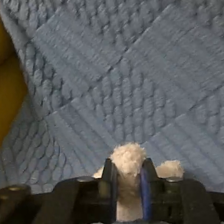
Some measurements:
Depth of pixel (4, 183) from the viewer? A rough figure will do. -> 0.29 meters.
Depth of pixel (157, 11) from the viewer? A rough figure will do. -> 0.21 meters.
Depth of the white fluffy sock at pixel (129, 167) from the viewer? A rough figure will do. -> 0.13 meters.
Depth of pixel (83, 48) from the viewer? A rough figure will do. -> 0.26 meters.
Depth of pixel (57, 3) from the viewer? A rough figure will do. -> 0.25 meters.
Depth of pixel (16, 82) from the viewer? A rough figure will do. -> 0.32 meters.
